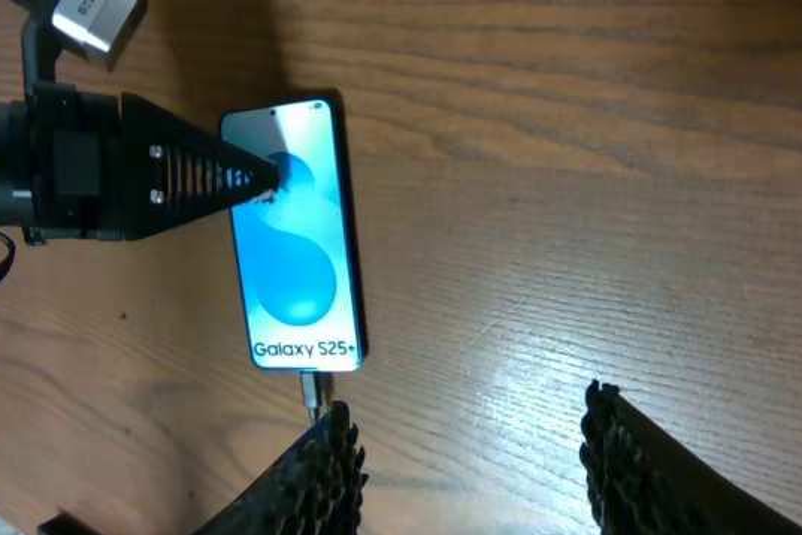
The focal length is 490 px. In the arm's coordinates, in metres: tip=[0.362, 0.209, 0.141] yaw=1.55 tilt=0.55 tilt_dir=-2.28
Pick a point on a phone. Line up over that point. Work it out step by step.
Phone: pixel (296, 232)
Going straight down, the gripper lands at: (591, 315)
Offset right in the image ≈ -0.167 m
Offset up in the image ≈ 0.037 m
Image right, in the arm's axes = (cos(yaw), sin(yaw)) = (cos(1.55), sin(1.55)) = (0.021, 1.000)
Image up, in the arm's axes = (-sin(yaw), cos(yaw)) = (-1.000, 0.021)
Move = offset right × image right + offset up × image up = -0.167 × (0.021, 1.000) + 0.037 × (-1.000, 0.021) = (-0.041, -0.166) m
Goal = tip + move = (0.362, 0.209) + (-0.041, -0.166) = (0.321, 0.043) m
Distance to move = √((-0.041)² + (-0.166)²) = 0.171 m
Already lined up (within 0.02 m)? 0.171 ≥ 0.02, so no
